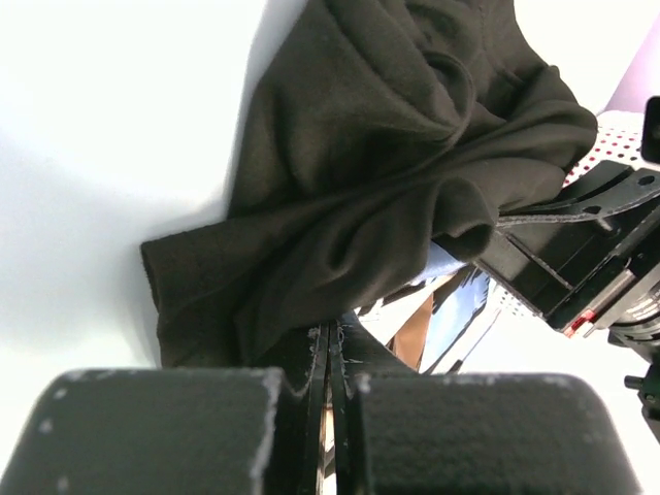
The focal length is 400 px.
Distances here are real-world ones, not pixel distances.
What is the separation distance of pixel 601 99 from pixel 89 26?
0.59m

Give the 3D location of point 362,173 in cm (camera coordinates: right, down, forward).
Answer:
(0.9, -2.3, 12.2)

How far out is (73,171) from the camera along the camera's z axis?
71 millimetres

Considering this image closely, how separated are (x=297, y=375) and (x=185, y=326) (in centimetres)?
4.3

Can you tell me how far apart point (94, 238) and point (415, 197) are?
0.263ft

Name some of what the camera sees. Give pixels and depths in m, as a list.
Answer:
- shirt (392,155): 0.121 m

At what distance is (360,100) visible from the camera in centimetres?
8.5

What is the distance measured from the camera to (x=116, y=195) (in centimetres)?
8.0

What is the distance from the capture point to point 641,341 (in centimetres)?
25.2

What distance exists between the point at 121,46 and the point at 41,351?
64 mm

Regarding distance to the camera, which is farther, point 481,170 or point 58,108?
point 481,170

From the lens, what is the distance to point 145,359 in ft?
0.36

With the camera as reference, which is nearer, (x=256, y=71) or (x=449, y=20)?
(x=256, y=71)

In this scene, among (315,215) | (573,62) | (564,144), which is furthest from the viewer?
(573,62)

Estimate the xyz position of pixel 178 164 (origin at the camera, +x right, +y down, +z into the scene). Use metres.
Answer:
(-0.033, -0.018, 0.087)

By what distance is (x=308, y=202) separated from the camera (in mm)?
111

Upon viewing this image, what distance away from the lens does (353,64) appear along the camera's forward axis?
80 mm

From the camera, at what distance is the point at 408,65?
3.22 inches
